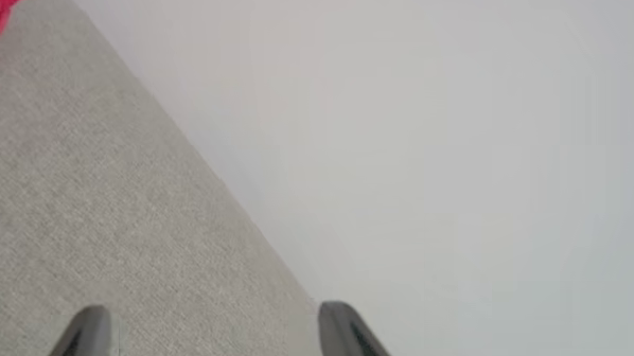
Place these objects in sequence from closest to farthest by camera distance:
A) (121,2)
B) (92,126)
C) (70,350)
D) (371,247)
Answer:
(70,350) < (92,126) < (121,2) < (371,247)

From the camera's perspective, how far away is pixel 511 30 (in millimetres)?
599

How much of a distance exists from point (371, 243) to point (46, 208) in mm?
508

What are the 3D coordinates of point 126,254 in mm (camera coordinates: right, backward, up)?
(-103, -269, -40)

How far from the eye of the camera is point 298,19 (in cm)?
58.6

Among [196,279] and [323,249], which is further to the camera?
[323,249]

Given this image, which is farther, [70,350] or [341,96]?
[341,96]

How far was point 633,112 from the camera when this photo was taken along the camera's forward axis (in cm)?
63.6

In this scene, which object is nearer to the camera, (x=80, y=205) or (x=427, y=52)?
(x=80, y=205)

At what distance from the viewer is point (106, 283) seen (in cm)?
24.3

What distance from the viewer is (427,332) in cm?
75.9

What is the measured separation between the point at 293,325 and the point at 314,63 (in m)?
0.307

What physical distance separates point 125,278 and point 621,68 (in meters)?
0.564

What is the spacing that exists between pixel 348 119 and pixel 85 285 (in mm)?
440

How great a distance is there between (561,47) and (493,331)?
0.377 metres

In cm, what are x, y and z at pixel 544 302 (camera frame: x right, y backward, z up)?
(30.2, -73.9, -16.9)

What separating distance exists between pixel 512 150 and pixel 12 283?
57.4 cm

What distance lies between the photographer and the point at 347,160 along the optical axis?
651 millimetres

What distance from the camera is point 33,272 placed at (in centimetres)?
20.8

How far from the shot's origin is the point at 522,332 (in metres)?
0.761

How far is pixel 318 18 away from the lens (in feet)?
1.926

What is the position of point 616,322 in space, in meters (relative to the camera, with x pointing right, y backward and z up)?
(0.402, -0.753, -0.198)

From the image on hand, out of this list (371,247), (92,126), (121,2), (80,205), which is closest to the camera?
(80,205)
